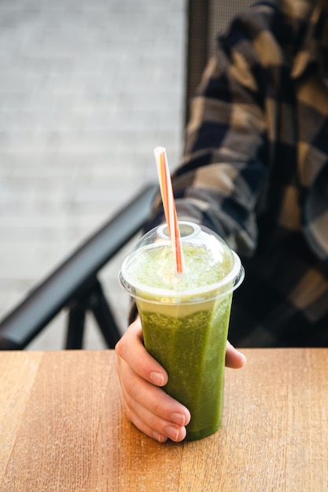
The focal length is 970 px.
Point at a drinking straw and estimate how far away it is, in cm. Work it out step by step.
Position in the image: (170, 207)
Edge pixels: (159, 147), (181, 273)
Size in pixels = sqrt((181 - 159)^2 + (273 - 147)^2) = 128 px
True size: about 10.0 cm
Depth = focal length * true size / size in pixels = 970 * 10.0 / 128 = 75.8 cm
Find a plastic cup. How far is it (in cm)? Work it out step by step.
Position in the image: (186, 315)
Edge pixels: (179, 222), (204, 436)
Size in pixels = sqrt((204 - 179)^2 + (436 - 222)^2) = 215 px
True size: about 17.4 cm
Depth = focal length * true size / size in pixels = 970 * 17.4 / 215 = 78.5 cm
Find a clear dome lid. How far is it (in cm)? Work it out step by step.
Position in the image: (197, 266)
Edge pixels: (121, 269), (239, 263)
Size in pixels = sqrt((239 - 121)^2 + (269 - 263)^2) = 118 px
True size: about 9.5 cm
Depth = focal length * true size / size in pixels = 970 * 9.5 / 118 = 78.1 cm
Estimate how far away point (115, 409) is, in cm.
85.3
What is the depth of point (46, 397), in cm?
87.1
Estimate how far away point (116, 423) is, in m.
0.838
